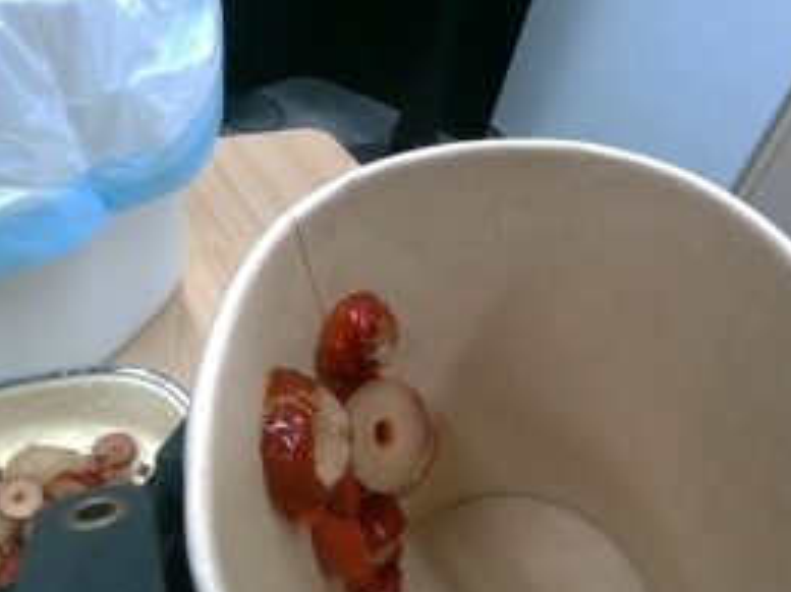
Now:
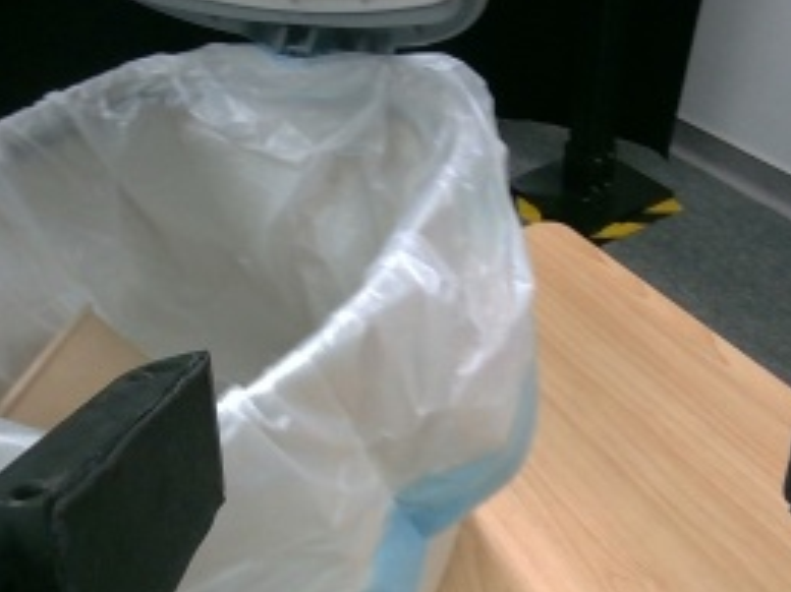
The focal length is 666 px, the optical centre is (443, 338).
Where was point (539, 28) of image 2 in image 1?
[387, 14]
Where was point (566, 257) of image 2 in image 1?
[323, 155]
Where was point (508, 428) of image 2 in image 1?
[176, 136]
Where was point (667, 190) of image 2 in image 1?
hidden
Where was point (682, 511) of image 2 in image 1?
hidden
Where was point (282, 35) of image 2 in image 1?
out of view
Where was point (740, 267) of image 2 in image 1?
hidden
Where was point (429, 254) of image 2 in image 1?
out of view
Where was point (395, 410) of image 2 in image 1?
[87, 77]
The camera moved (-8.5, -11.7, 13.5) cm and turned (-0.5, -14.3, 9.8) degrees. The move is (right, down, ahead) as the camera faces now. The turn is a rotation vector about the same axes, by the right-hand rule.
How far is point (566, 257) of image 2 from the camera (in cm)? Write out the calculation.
In image 1: (323, 155)
Lens distortion: small
Corrected for the turn = (323, 155) rotated by (0.5, 14.3, -9.8) degrees = (460, 161)
Shift in x = 460 − 566 = -106 px
Pixels from centre = 460 − 443 = 17 px
Depth = (focal length × move right − pixels from centre × move ahead) ÷ shift = (666 × (-8.5) − 17 × 13.5) ÷ (-106) = (-5661 − 229.5) ÷ (-106) = -5890.5 ÷ (-106) = 55.6 cm
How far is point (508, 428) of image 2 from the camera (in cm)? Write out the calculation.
In image 1: (176, 136)
Lens distortion: small
Corrected for the turn = (176, 136) rotated by (0.5, 14.3, -9.8) degrees = (326, 175)
Shift in y = 175 − 428 = -253 px
Pixels from centre = 175 − 338 = -163 px
Depth = (focal length × move down − pixels from centre × move ahead) ÷ shift = (666 × (-11.7) − (-163) × 13.5) ÷ (-253) = (-7792.2 − (-2200.5)) ÷ (-253) = -5591.7 ÷ (-253) = 22.1 cm
